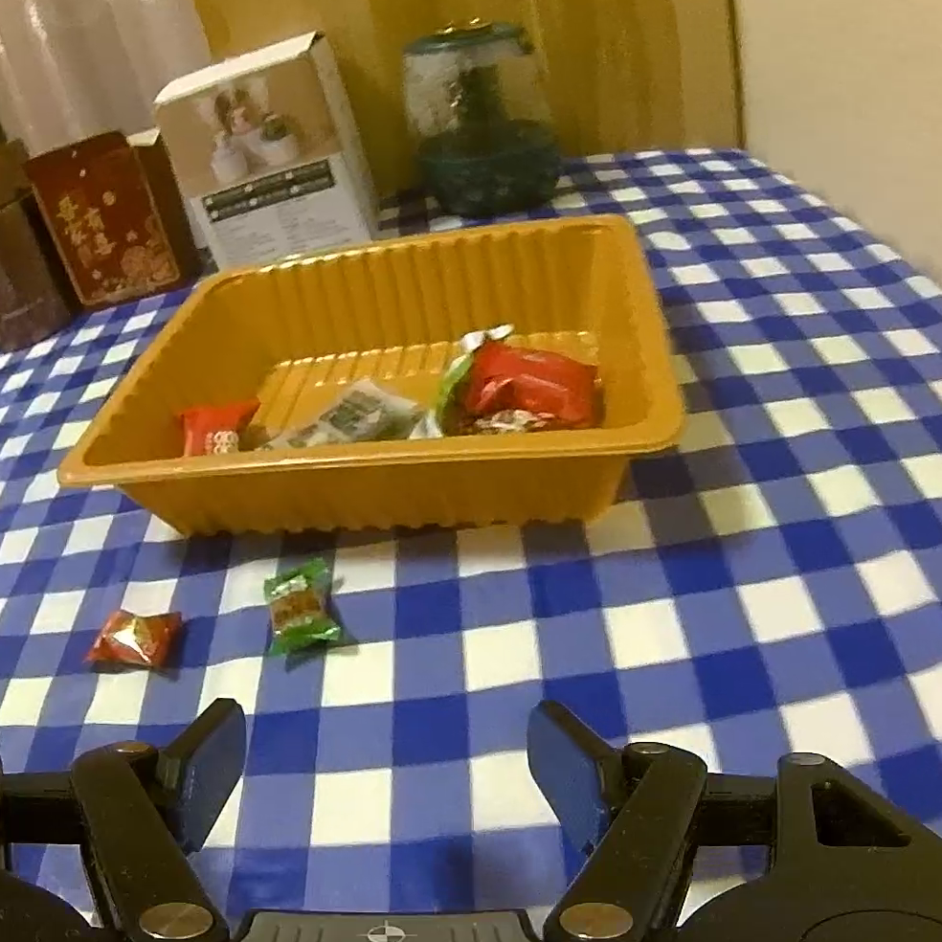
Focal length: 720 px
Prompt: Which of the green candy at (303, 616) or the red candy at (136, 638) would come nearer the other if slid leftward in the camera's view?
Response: the green candy

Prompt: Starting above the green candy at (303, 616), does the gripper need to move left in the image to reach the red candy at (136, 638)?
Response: yes

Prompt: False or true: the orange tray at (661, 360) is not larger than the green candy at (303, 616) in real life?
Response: false

